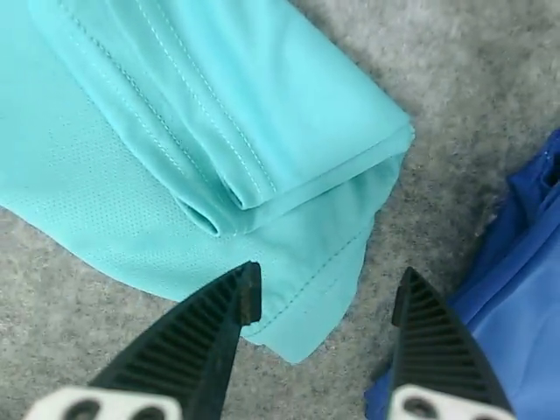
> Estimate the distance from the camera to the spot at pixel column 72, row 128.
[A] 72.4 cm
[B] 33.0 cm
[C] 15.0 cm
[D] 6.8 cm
[C]
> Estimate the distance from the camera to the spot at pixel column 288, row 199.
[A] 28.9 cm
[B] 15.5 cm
[B]
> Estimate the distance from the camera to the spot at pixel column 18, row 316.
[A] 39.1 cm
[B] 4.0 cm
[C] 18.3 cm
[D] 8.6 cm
[C]
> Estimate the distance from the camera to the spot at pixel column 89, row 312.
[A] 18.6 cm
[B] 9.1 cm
[A]
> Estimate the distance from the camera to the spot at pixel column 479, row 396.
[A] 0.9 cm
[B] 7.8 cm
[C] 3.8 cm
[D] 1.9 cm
[B]
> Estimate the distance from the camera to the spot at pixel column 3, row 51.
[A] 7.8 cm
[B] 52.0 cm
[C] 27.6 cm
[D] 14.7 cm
[D]
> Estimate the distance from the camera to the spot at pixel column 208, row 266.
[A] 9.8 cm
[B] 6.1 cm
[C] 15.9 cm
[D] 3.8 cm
[C]
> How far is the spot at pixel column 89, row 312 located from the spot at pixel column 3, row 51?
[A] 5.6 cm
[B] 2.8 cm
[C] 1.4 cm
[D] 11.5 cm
[D]
